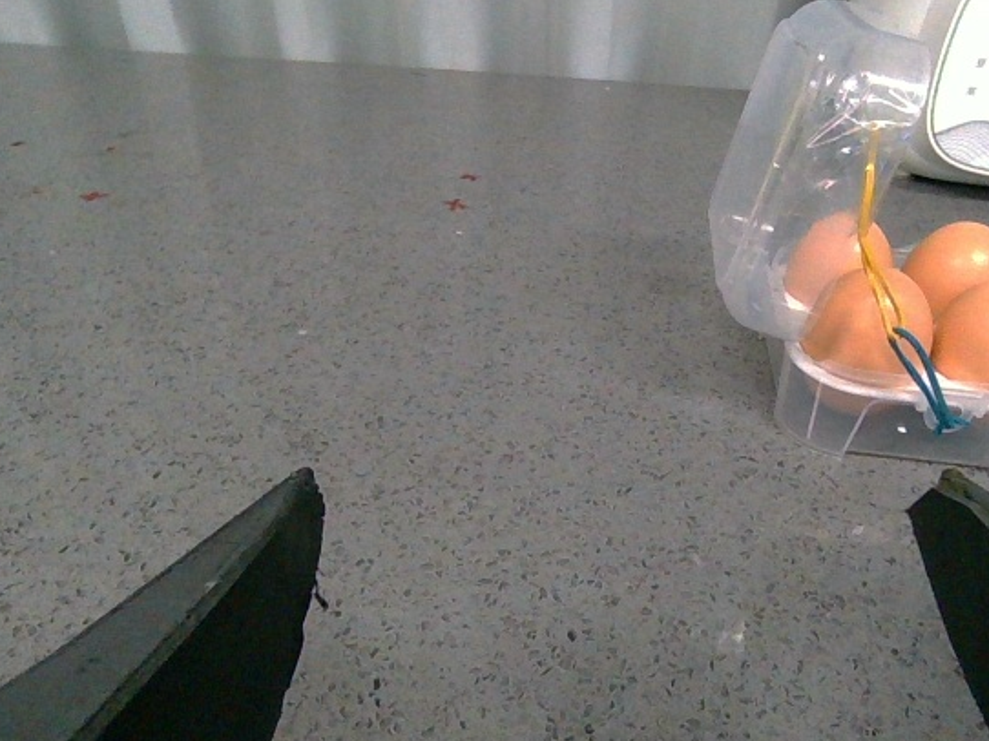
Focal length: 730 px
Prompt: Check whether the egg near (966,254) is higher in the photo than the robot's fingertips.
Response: Yes.

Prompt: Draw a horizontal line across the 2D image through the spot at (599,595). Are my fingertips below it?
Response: No.

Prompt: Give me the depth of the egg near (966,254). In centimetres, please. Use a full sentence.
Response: In this image, the depth of the egg near (966,254) is roughly 27.6 centimetres.

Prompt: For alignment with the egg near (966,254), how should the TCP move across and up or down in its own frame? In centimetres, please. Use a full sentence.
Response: The alignment correction needed for the egg near (966,254) in the gripper's own frame is 14.9 centimetres to the right and 3.9 centimetres down.

